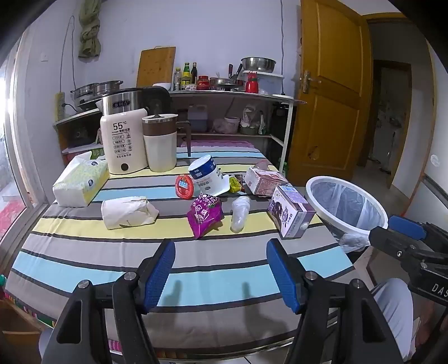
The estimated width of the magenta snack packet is two inches.
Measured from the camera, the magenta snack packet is nine inches away.
